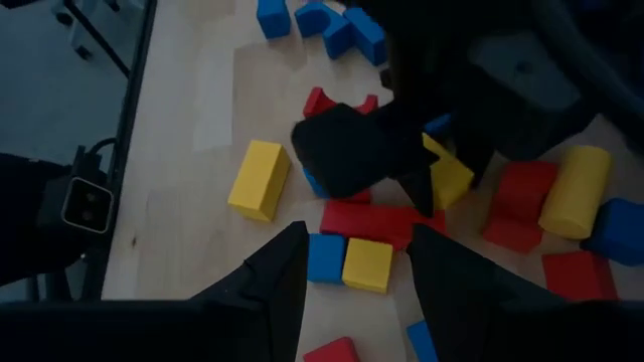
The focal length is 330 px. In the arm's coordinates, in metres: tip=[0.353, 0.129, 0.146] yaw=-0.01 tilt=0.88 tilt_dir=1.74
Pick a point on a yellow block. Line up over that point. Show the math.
Yellow block: at (366, 264)
Where the gripper would land: (382, 303)
Gap right in the image ≈ -0.006 m
Gap up in the image ≈ 0.020 m
Image right, in the arm's axes = (cos(yaw), sin(yaw)) = (cos(-0.01), sin(-0.01)) = (1.000, -0.010)
Image up, in the arm's axes = (-sin(yaw), cos(yaw)) = (0.010, 1.000)
Move = gap right · image right + gap up · image up = -0.006 · (1.000, -0.010) + 0.020 · (0.010, 1.000) = (-0.006, 0.020) m
New position = tip + move = (0.353, 0.129) + (-0.006, 0.020) = (0.347, 0.149) m
Distance to move = √((-0.006)² + 0.020²) = 0.021 m
Lined up to begin with (within 0.02 m)? 0.021 ≥ 0.02, so no
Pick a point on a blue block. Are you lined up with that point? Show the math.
Blue block: at (325, 255)
Where the gripper would land: (382, 303)
Gap right in the image ≈ -0.034 m
Gap up in the image ≈ 0.027 m
Image right, in the arm's axes = (cos(yaw), sin(yaw)) = (cos(-0.01), sin(-0.01)) = (1.000, -0.010)
Image up, in the arm's axes = (-sin(yaw), cos(yaw)) = (0.010, 1.000)
Move = gap right · image right + gap up · image up = -0.034 · (1.000, -0.010) + 0.027 · (0.010, 1.000) = (-0.034, 0.027) m
New position = tip + move = (0.353, 0.129) + (-0.034, 0.027) = (0.319, 0.156) m
Distance to move = √((-0.034)² + 0.027²) = 0.043 m
Lined up (within 0.02 m)? 0.043 ≥ 0.02, so no
